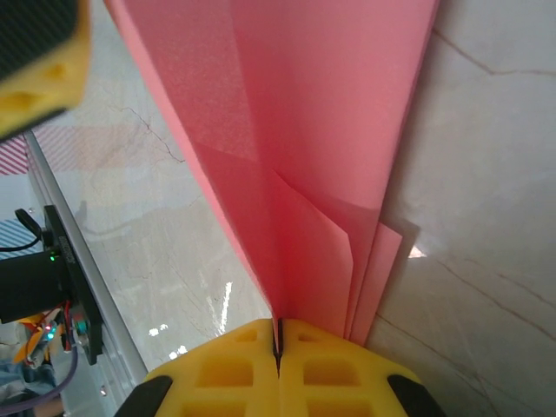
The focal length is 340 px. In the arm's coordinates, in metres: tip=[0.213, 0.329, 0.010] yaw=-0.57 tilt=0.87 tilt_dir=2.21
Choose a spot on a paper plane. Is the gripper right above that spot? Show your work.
Paper plane: pixel (304, 130)
Spot straight below the gripper: (292, 331)
Gap right in the image ~ 0.010 m
Gap up in the image ~ 0.055 m
Image right, in the arm's axes = (cos(yaw), sin(yaw)) = (cos(-0.57), sin(-0.57)) = (0.842, -0.540)
Image up, in the arm's axes = (-sin(yaw), cos(yaw)) = (0.540, 0.842)
Move = gap right * image right + gap up * image up = 0.010 * (0.842, -0.540) + 0.055 * (0.540, 0.842) = (0.038, 0.041) m
Goal = tip + move = (0.213, 0.329) + (0.038, 0.041) = (0.251, 0.370) m
Distance to move = sqrt(0.038**2 + 0.041**2) = 0.056 m
Lined up (within 0.02 m)? 0.056 >= 0.02, so no
